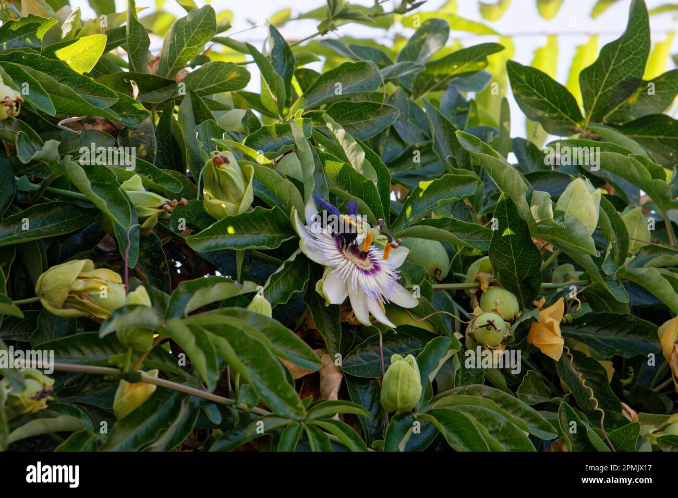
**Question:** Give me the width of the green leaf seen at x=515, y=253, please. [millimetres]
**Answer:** 31 millimeters

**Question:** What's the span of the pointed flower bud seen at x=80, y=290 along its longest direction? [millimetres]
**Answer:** 48 millimeters

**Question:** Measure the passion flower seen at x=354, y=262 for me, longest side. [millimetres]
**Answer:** 89 millimeters

